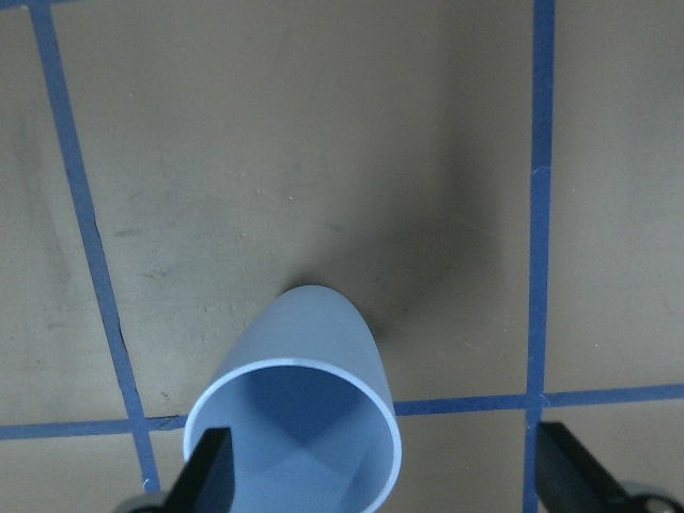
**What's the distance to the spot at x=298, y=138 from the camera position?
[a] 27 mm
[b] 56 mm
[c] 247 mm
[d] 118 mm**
c

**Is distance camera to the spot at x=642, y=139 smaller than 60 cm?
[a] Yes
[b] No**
a

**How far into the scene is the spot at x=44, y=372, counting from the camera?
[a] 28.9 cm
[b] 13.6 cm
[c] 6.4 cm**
a

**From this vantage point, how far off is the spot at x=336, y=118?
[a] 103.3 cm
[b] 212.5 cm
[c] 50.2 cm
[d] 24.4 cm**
d

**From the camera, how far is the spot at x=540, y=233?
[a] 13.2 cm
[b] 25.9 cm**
b

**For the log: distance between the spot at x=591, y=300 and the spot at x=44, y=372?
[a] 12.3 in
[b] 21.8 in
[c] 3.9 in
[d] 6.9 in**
a

